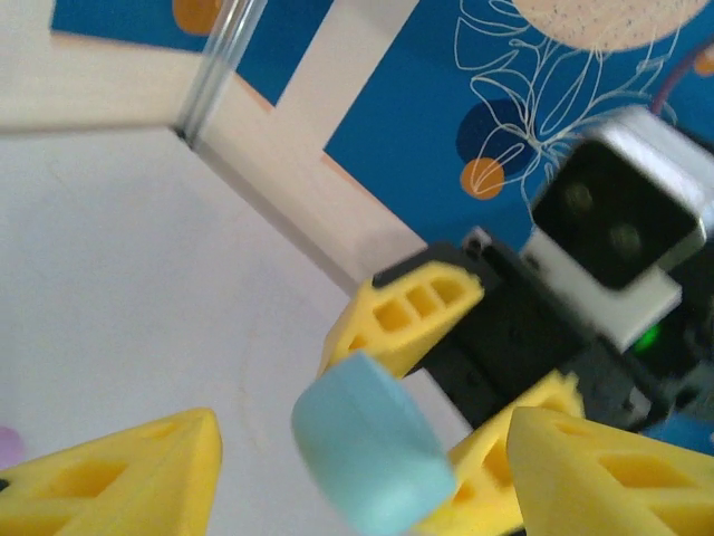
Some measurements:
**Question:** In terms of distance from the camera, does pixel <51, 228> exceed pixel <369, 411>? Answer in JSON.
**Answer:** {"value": true}

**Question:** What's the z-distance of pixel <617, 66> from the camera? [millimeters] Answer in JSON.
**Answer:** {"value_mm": 536}

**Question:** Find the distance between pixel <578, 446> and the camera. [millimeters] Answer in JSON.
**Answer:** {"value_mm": 70}

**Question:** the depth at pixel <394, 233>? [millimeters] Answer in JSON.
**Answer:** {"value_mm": 719}

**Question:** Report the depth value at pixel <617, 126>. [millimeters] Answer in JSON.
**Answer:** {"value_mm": 123}

